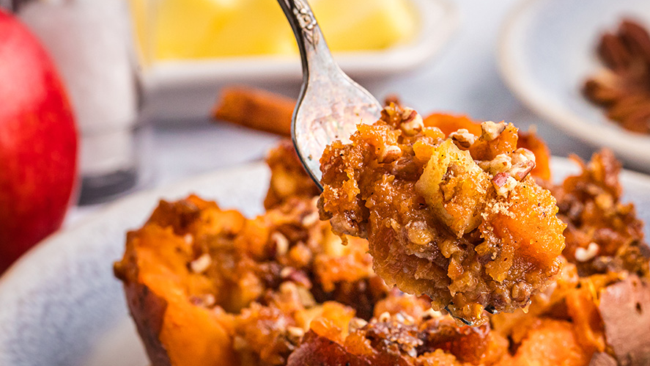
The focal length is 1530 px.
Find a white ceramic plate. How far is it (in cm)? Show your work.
Location: (286, 72)
Edges: (146, 100), (457, 24)
Span in pixels = √((457 - 146)² + (100 - 24)²) = 320 px
True span ≈ 12.3 cm
Distance = focal length · true span / span in pixels = 1530 · 12.3 / 320 = 58.8 cm
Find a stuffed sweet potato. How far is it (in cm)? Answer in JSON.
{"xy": [405, 352], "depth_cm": 37.5}
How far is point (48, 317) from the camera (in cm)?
44.1
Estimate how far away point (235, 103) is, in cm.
47.4
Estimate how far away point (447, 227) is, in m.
0.356
